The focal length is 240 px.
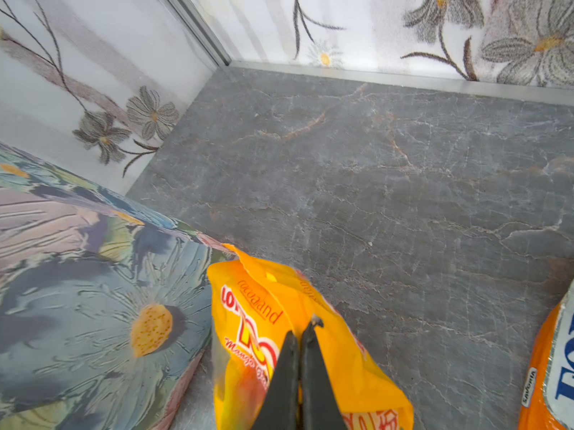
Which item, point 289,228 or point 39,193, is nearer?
point 39,193

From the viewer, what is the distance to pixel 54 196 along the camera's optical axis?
0.534 ft

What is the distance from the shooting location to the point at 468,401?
178 millimetres

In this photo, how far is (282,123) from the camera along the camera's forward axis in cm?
39.1

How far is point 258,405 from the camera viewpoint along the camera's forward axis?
0.064 metres

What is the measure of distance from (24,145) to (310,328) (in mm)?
615

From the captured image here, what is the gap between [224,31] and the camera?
0.525 metres

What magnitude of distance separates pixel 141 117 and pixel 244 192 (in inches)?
14.11

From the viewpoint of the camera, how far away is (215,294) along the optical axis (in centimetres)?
14.2

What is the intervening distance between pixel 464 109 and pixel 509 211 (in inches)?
4.70

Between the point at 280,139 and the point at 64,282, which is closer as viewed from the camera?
the point at 64,282

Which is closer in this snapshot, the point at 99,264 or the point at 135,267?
the point at 99,264

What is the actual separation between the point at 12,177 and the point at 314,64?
0.426 m

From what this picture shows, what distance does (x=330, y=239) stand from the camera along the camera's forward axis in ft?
0.910

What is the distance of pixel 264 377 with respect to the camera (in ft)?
0.236

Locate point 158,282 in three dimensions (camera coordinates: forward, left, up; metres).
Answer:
(0.210, 0.106, -0.052)

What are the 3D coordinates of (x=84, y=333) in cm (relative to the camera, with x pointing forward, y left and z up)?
(16.6, 12.9, -7.1)
